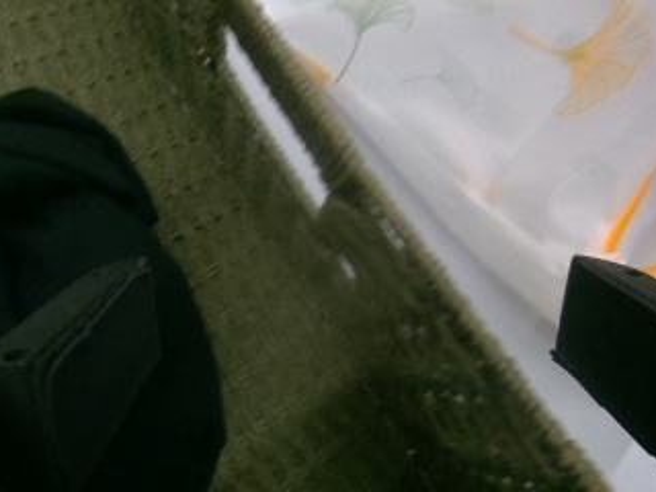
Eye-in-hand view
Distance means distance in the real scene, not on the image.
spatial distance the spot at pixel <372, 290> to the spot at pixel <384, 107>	173 mm
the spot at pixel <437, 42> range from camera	338 mm
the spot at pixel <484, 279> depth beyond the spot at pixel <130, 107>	39 mm
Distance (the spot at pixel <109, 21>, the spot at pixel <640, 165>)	397 mm
